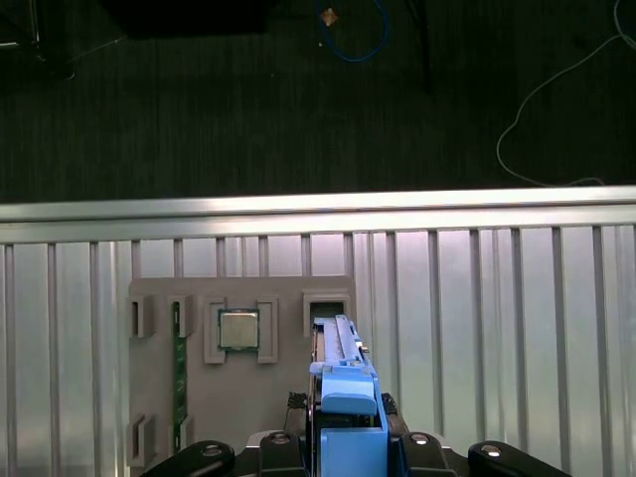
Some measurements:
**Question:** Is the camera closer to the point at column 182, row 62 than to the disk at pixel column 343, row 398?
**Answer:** No

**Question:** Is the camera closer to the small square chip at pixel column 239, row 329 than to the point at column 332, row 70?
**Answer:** Yes

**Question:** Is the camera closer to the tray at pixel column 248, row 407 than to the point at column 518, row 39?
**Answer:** Yes

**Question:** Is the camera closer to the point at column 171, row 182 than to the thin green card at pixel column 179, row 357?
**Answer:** No

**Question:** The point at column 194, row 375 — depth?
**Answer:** Roughly 35.4 centimetres.

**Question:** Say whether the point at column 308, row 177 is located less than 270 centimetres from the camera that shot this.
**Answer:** Yes

